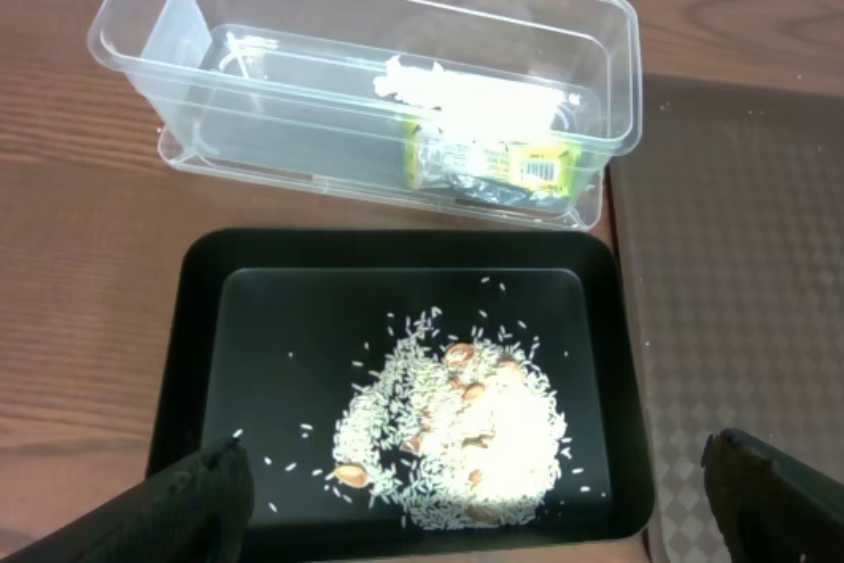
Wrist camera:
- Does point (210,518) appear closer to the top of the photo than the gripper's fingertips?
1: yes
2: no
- 2
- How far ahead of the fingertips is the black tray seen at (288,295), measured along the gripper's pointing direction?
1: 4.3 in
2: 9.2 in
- 2
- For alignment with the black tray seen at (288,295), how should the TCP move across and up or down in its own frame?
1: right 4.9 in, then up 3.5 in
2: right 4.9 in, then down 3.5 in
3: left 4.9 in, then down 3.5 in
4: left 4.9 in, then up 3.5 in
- 3
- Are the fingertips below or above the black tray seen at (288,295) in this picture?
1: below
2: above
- 1
